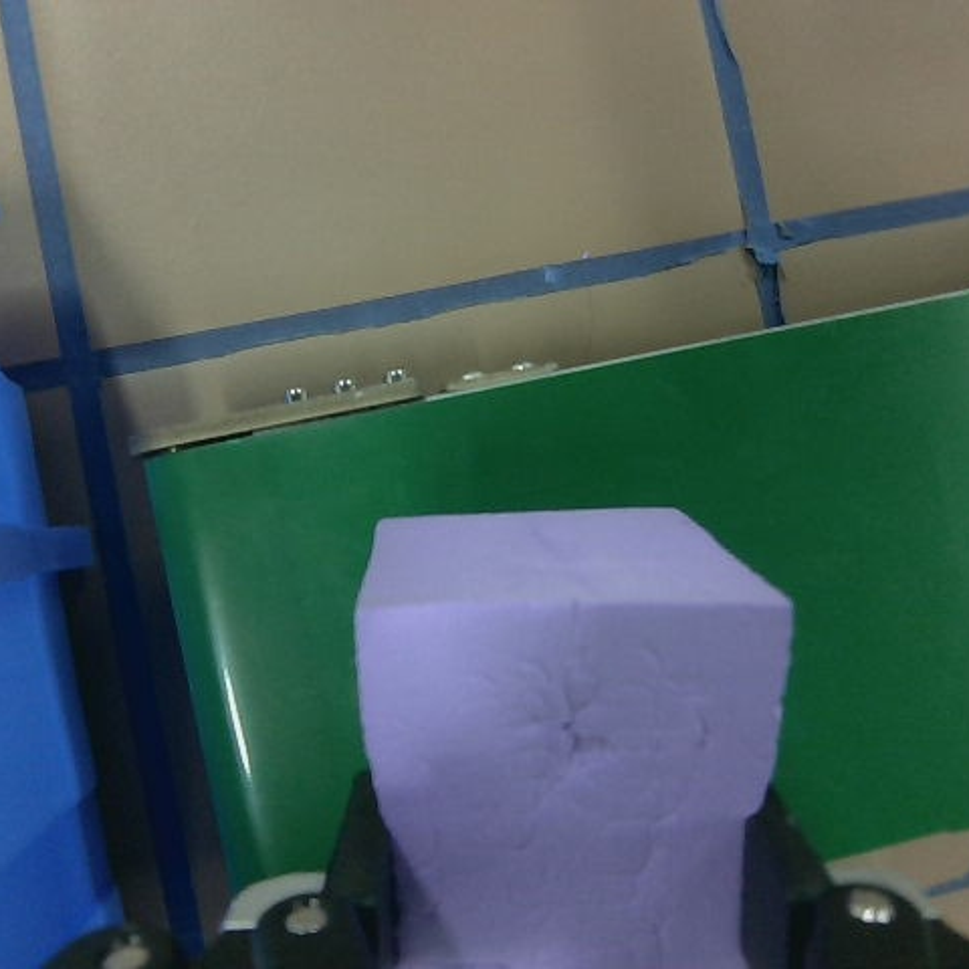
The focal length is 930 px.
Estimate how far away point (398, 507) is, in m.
0.253
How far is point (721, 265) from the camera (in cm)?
33.2
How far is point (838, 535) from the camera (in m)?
0.261
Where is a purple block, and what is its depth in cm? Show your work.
Location: (574, 671)
Edge pixels: (366, 738), (776, 738)
Apparent size = 776 - 366 = 410 px
Physical size ≈ 5.9 cm
Depth = focal length · physical size / apparent size = 930 · 5.9 / 410 = 13.4 cm
